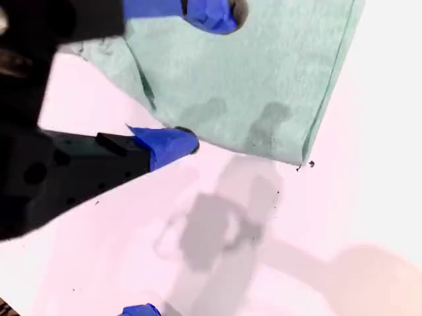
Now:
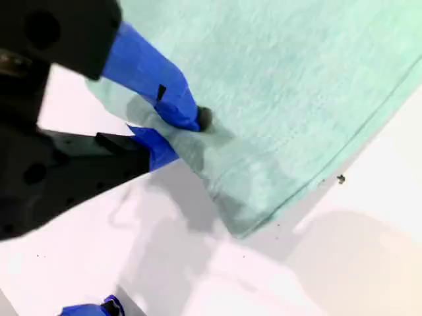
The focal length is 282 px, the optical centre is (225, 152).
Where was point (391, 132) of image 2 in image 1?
[335, 119]
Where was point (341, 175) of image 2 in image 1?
[311, 161]
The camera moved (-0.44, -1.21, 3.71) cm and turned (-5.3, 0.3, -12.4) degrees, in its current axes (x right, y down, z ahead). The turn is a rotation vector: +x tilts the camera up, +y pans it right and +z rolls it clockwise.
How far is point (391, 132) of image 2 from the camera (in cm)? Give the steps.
Match in image 1: (335, 119)
Lens distortion: too large to triangulate
Estimated depth ≈ 12.1 cm
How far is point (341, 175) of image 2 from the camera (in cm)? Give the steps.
Match in image 1: (311, 161)
Lens distortion: small
With the camera's turn undone = (311, 161) rotated by (5.3, -0.3, 12.4) degrees = (308, 153)
Shift in x = 308 - 341 = -33 px
Pixels from centre = 308 - 225 = 83 px
Depth = (focal length · move right - pixels from centre · move ahead) / shift = (282 · (-0.44) - 83 · 3.71) / (-33) = (-124.08 - 307.93) / (-33) = -432.01 / (-33) = 13.1 cm
